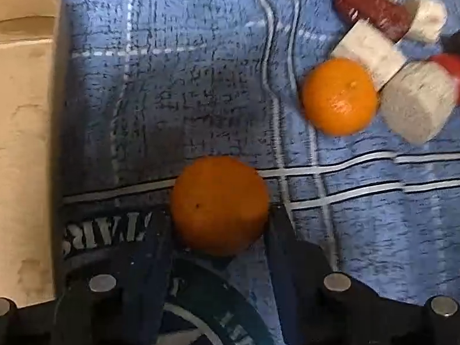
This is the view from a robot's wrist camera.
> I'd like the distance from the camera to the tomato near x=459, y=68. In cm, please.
Roughly 15.6 centimetres.
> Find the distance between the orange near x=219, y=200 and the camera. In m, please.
Looks like 0.110 metres.
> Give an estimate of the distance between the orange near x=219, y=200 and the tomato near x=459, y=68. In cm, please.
It's about 14.3 centimetres.
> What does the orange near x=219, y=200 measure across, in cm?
Best guess: 3.2 centimetres.
